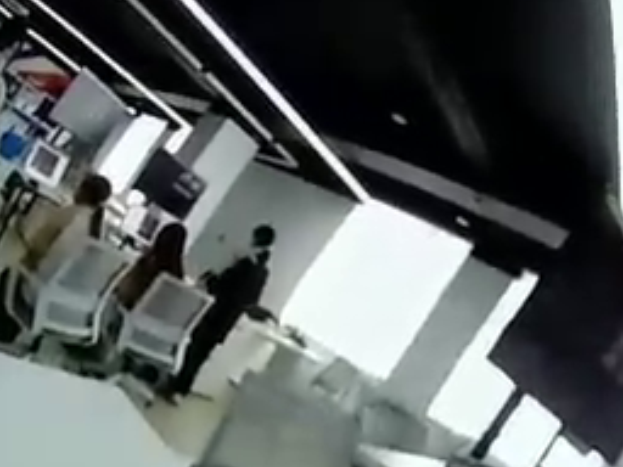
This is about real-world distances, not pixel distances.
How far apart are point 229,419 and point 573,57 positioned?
2.343 metres

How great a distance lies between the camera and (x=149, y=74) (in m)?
7.037

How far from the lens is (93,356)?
3.156 metres

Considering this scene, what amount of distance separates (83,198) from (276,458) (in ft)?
5.838

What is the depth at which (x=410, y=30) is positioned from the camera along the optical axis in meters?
3.144

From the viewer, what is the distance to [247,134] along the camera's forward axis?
6508 millimetres

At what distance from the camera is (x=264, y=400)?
1.610m

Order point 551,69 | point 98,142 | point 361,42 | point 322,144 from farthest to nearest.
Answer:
1. point 322,144
2. point 361,42
3. point 98,142
4. point 551,69

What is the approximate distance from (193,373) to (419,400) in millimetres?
2282

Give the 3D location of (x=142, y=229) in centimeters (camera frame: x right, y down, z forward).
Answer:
(-125.8, -10.3, 369.0)

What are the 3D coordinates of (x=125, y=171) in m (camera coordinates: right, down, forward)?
(-2.647, -1.008, 6.909)

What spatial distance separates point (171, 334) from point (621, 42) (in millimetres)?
2736

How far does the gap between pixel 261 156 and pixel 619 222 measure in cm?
639.9

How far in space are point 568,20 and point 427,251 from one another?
3.491 m

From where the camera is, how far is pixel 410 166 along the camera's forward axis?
194.24 inches

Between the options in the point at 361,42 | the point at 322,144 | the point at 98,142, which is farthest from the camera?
the point at 322,144

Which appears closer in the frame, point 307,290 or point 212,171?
point 307,290

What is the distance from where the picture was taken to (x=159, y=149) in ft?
11.344

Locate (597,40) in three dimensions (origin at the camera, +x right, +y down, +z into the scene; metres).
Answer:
(1.255, -1.052, 2.159)

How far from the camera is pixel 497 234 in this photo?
4.727 m

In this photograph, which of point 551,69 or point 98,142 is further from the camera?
point 98,142

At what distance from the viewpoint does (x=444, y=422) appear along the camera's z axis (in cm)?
444.9
